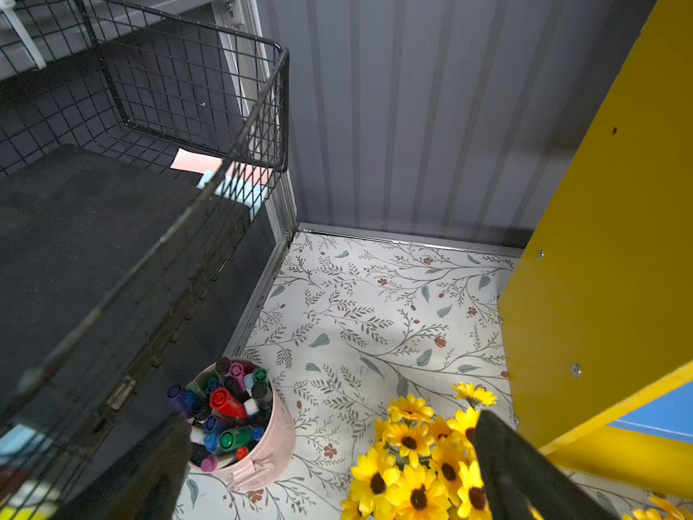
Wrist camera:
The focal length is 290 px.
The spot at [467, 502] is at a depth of eighteen centimetres.
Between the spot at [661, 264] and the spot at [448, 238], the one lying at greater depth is the spot at [448, 238].
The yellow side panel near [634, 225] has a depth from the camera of twenty-one centimetres.
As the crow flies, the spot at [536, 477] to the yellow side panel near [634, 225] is twenty-two centimetres.
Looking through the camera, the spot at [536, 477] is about seven centimetres away.
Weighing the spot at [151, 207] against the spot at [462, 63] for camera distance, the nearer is the spot at [151, 207].
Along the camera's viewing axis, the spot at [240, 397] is twenty-six centimetres out.
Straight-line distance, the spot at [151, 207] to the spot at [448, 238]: fifty-two centimetres.
